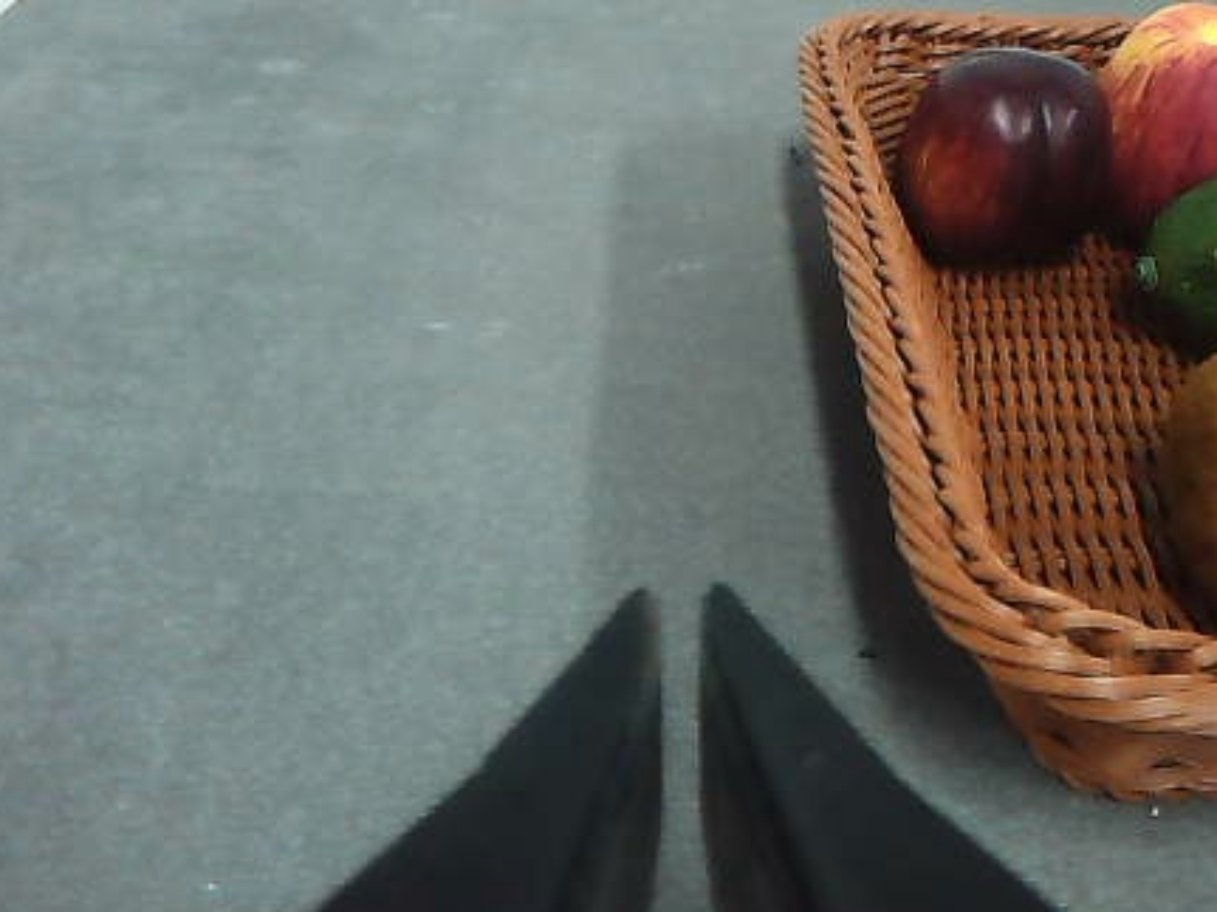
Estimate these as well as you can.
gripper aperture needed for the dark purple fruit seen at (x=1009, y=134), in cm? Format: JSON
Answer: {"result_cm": 6.0}
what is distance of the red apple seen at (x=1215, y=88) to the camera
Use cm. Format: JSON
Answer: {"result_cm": 36.6}
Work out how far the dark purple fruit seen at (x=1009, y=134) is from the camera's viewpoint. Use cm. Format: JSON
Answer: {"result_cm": 36.5}
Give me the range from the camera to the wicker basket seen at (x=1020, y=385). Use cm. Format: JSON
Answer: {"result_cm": 34.4}
